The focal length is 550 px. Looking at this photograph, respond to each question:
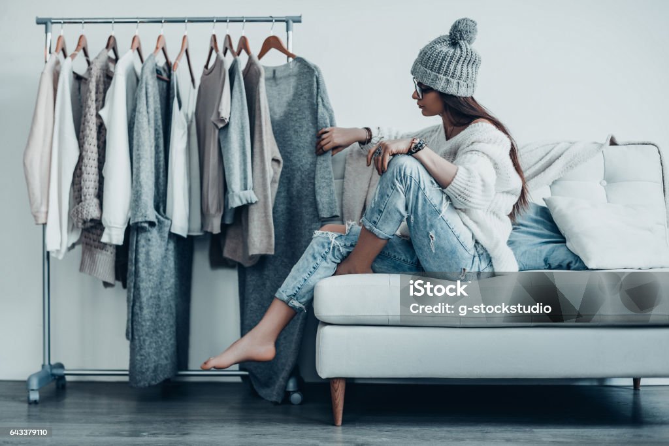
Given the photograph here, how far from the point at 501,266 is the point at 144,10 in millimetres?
1765

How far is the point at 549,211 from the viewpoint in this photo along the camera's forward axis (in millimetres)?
1958

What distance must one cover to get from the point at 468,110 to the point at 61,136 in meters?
1.35

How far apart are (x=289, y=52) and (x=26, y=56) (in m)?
1.13

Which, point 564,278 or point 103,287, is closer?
point 564,278

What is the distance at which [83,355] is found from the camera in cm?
220

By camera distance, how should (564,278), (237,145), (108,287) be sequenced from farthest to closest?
(108,287) > (237,145) > (564,278)

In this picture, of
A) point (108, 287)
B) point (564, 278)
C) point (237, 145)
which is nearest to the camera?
point (564, 278)

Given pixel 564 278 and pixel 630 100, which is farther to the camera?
pixel 630 100

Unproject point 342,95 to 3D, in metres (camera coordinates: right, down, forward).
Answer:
(0.03, -0.53, 2.27)

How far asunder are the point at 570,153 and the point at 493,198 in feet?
1.81

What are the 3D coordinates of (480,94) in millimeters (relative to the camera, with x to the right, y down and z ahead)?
(608, -536, 2279)

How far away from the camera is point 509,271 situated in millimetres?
1563

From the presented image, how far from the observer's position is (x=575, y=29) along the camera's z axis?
228cm

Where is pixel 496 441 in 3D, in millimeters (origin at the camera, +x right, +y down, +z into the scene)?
(402, 544, 1360)

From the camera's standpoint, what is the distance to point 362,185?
6.62ft

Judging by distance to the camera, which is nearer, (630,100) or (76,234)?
(76,234)

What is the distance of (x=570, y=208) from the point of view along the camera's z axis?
6.15 ft

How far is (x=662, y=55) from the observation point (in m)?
2.27

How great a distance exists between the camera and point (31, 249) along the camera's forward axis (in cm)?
222

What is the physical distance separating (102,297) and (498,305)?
5.13 ft

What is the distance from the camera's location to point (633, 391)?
6.37 ft

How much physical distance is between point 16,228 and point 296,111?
4.12ft
